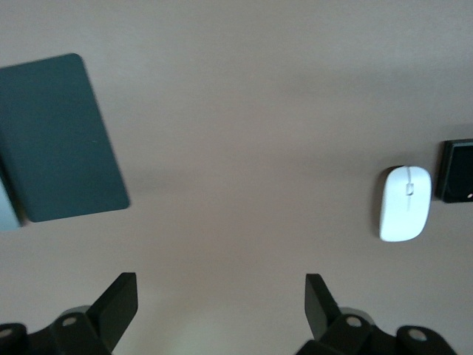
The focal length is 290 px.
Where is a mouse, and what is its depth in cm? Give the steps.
Location: (408, 186)
Edges: (382, 201), (429, 207)
Apparent size = √((429 − 382)² + (207 − 201)²) = 47 px
Physical size ≈ 6.1 cm
Distance = focal length × physical size ÷ apparent size = 290 × 6.1 ÷ 47 = 37.6 cm
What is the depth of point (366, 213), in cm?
40.6
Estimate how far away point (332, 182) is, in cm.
38.9
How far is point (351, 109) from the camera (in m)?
0.354
